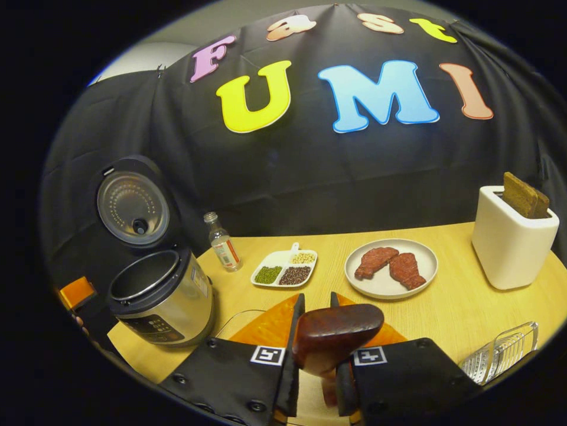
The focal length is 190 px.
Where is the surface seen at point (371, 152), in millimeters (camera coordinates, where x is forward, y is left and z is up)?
(505, -262, 215)

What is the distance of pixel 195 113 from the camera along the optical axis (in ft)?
2.220

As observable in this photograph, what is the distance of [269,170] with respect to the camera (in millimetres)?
653

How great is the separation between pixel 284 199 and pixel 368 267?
0.398 meters

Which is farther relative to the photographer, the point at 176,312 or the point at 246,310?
the point at 246,310

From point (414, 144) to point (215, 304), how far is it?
0.764 meters

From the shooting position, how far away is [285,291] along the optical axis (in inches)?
15.92

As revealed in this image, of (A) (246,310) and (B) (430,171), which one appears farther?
(B) (430,171)

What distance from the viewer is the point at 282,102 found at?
0.536 metres

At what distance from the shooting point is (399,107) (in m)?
0.415

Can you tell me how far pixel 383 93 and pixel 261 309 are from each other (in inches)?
29.67

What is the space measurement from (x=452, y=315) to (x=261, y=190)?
693 mm

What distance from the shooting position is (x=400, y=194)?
514 millimetres

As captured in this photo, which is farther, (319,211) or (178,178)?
(178,178)

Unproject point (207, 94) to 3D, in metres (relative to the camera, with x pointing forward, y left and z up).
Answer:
(0.625, 0.371, 0.580)

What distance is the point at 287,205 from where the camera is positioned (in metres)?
0.679

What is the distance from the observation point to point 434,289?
0.813 ft

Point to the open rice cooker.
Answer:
(161, 295)

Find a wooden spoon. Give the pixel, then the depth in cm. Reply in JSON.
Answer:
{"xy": [336, 336], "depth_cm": 4.8}
